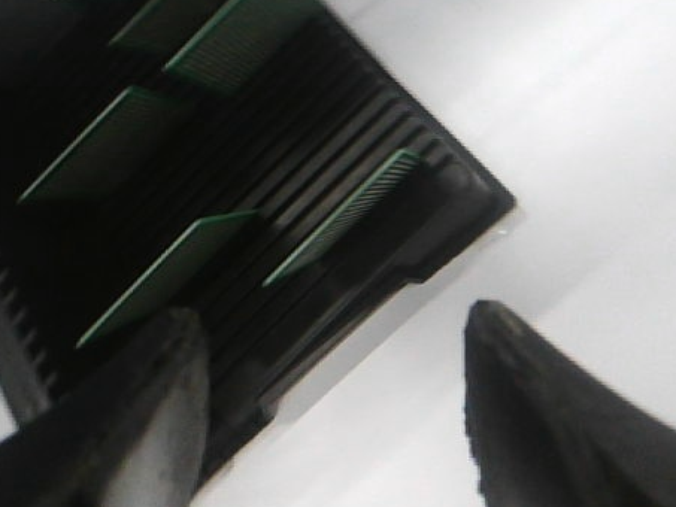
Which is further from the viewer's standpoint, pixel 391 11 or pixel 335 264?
pixel 391 11

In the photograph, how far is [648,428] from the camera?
0.256 feet

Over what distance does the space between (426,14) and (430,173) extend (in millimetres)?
102

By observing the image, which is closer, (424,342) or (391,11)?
(424,342)

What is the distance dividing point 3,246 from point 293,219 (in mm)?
114

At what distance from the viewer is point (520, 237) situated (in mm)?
310

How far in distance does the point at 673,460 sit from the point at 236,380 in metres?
0.249

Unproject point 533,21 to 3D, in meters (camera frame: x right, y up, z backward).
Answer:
(0.089, 0.106, -0.331)

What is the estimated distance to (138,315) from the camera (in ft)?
0.969

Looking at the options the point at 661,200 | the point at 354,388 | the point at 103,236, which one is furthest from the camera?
the point at 103,236

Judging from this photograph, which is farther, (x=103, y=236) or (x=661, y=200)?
(x=103, y=236)

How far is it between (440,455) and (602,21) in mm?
198

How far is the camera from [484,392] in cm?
10.7

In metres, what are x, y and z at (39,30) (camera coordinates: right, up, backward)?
(-0.148, 0.110, -0.356)

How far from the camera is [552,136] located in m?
0.316

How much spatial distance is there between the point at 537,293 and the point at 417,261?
0.164 feet

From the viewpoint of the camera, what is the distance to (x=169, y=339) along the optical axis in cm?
10.1

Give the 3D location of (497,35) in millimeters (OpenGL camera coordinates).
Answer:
(74, 101, -335)

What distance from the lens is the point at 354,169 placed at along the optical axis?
30.5cm

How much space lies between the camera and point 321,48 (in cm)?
32.4

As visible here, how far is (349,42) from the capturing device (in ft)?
1.061

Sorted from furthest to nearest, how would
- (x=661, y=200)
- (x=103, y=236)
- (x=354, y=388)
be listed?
(x=103, y=236) → (x=354, y=388) → (x=661, y=200)

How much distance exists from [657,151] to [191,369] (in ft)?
0.823
